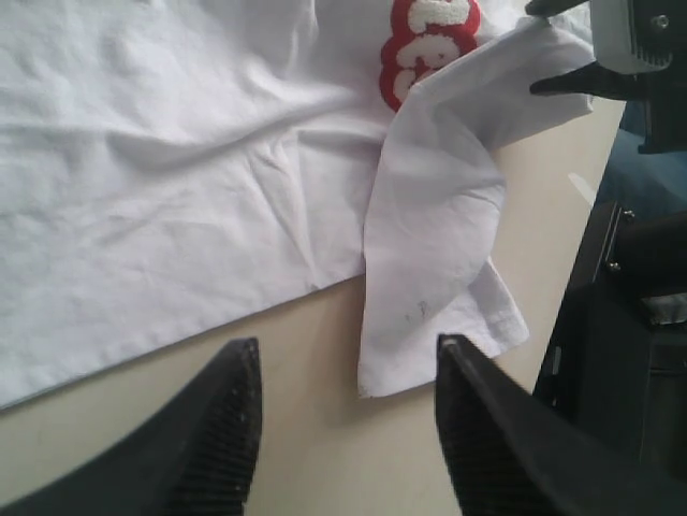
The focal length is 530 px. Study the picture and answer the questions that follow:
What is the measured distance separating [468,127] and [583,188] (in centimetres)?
21.9

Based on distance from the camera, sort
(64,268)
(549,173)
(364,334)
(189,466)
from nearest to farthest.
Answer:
(189,466)
(64,268)
(364,334)
(549,173)

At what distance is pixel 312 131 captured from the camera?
0.344m

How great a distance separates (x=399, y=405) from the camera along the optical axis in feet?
1.093

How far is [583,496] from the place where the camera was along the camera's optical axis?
6.1 cm

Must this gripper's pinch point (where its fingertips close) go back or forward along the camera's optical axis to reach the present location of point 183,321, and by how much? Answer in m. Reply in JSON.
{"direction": "forward", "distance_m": 0.148}

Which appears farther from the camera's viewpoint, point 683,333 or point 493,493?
point 683,333

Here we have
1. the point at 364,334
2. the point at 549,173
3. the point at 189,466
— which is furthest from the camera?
the point at 549,173

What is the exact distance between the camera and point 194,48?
1.003 ft

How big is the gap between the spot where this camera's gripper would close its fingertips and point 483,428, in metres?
0.037

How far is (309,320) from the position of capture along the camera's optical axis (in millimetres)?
310

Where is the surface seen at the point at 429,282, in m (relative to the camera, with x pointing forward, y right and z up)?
(0.346, 0.058, -0.032)

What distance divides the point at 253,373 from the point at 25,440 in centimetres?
16.1

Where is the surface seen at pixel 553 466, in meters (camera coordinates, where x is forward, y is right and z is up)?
(0.068, 0.027, -0.030)

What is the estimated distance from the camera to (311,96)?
13.80 inches

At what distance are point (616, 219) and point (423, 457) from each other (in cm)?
30.5

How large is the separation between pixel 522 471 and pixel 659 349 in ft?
1.722

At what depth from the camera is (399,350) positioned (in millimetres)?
336

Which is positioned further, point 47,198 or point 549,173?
point 549,173

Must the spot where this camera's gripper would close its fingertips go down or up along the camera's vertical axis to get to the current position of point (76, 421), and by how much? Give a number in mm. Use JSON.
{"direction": "down", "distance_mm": 49}

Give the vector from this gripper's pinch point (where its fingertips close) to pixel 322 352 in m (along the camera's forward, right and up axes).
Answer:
(0.191, -0.013, -0.037)

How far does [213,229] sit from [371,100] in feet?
0.519

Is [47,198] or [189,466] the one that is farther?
[47,198]

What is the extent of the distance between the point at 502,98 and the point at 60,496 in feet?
1.151

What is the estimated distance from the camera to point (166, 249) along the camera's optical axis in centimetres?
27.0

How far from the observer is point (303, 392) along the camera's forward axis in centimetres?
29.6

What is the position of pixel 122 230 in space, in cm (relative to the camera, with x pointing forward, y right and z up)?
(26.1, -10.7, 0.2)
